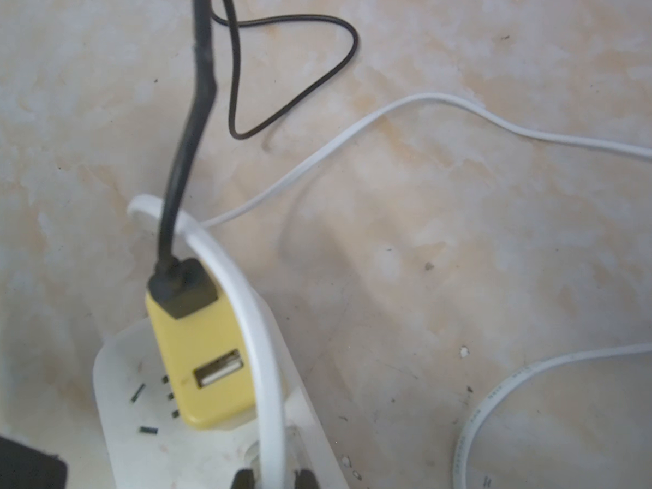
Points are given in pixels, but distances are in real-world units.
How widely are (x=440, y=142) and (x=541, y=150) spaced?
4.3 cm

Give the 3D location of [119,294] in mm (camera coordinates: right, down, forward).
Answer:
(-102, 23, 167)

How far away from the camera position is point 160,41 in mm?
221

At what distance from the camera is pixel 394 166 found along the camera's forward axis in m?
0.183

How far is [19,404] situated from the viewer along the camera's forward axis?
15.1 cm

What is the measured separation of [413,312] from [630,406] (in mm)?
78

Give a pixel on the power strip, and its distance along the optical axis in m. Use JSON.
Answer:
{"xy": [126, 430], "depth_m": 0.145}

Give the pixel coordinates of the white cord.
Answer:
(271, 373)

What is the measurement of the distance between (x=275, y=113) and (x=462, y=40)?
0.103 meters

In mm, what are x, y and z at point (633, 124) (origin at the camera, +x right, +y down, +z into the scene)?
(133, -49, 183)

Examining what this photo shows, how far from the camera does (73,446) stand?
0.475 ft

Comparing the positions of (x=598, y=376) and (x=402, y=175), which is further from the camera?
(x=402, y=175)

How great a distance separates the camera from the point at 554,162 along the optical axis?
0.588ft

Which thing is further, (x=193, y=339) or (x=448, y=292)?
(x=448, y=292)

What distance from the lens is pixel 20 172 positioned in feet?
0.640

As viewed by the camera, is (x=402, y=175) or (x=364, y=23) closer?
(x=402, y=175)

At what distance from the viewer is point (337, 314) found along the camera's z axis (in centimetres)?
16.0

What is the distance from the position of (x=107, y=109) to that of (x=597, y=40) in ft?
0.852

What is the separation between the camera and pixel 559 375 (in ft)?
0.492
